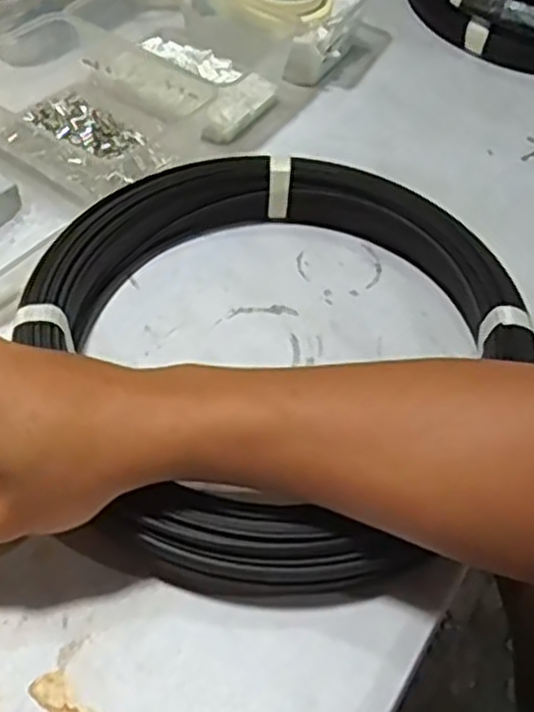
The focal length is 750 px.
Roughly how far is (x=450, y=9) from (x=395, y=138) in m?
0.179

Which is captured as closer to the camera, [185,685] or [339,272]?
[185,685]

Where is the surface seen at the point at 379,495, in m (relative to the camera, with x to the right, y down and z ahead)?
(0.047, 0.057, 0.320)

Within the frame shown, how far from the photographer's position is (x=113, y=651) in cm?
36.5

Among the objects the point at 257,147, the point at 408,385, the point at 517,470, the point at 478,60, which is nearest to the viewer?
the point at 517,470

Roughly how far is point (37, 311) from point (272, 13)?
1.134 feet

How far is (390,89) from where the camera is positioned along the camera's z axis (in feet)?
2.150

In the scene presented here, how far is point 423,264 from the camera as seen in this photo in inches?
20.39

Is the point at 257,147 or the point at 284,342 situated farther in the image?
the point at 257,147

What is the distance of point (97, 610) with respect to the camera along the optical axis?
376 mm

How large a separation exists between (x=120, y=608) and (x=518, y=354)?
0.255m

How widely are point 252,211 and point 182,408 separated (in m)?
0.262

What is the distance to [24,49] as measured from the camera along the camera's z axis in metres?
0.644

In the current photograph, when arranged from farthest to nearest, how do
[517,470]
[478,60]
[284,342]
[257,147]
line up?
1. [478,60]
2. [257,147]
3. [284,342]
4. [517,470]

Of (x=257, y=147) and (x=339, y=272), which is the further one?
(x=257, y=147)

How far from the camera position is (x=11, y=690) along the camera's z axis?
1.161 feet

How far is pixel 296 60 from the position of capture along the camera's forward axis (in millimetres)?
630

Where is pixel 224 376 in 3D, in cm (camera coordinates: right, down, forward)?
(-1.9, 0.8, 34.5)

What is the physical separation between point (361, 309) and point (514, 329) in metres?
0.107

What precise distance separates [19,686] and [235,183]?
32.5 cm

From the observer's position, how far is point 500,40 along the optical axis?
67.5cm

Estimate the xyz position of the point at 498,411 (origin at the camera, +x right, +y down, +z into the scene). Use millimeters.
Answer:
(97, 22, 315)

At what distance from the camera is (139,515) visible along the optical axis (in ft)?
1.158
